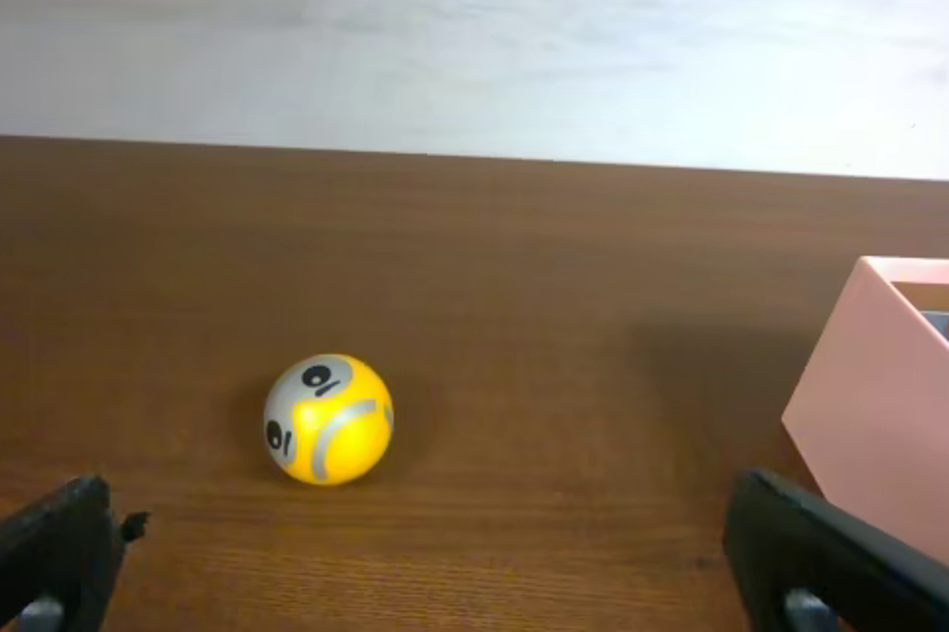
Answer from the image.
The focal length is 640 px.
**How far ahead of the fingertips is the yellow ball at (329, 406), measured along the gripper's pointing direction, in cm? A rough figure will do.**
15 cm

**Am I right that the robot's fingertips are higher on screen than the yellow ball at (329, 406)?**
no

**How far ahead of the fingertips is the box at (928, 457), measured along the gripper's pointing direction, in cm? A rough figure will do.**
11 cm

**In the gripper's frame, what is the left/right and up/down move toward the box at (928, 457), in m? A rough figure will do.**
right: 0.19 m and down: 0.09 m

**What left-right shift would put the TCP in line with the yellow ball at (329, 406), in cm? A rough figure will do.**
left: 4 cm

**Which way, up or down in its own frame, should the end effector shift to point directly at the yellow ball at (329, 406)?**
down

